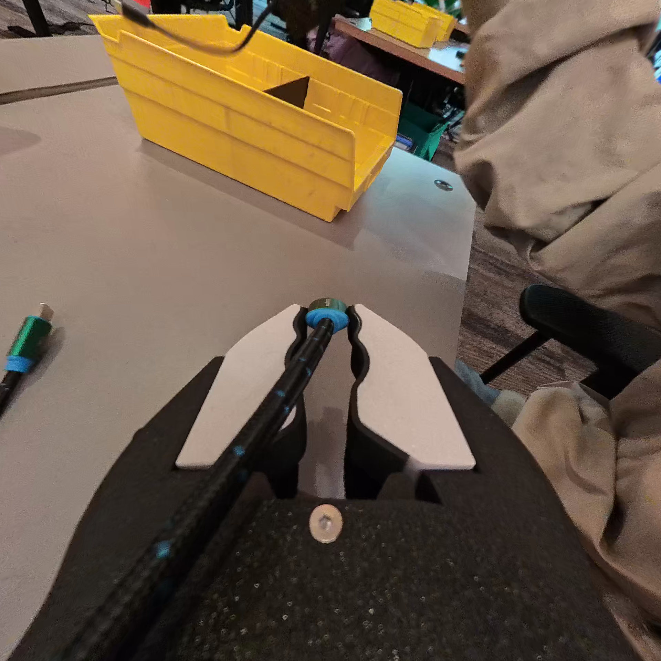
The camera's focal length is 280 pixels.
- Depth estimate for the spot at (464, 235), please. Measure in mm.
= 402
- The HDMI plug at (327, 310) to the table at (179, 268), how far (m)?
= 0.191
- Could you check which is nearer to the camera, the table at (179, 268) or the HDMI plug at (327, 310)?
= HDMI plug
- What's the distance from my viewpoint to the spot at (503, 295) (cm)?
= 152.6
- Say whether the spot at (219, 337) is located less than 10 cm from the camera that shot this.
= no
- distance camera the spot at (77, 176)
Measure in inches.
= 11.1
